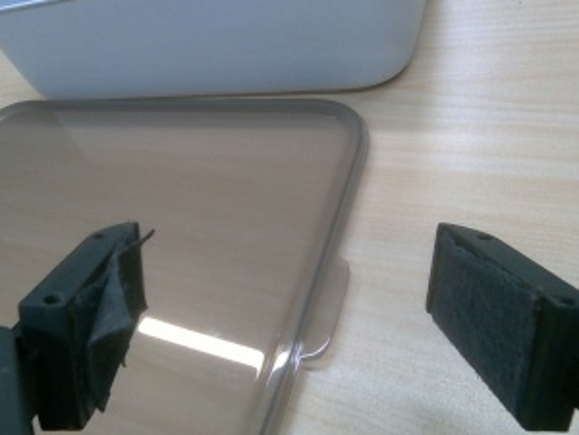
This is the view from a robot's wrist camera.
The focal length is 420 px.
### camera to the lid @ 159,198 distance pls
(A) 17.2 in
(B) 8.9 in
(B) 8.9 in

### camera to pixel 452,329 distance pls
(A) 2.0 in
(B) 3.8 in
(B) 3.8 in

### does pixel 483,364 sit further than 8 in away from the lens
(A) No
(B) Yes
(A) No

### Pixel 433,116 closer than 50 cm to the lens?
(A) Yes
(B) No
(A) Yes

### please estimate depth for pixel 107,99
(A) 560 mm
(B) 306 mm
(B) 306 mm

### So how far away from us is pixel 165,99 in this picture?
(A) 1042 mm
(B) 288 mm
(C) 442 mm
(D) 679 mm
(B) 288 mm

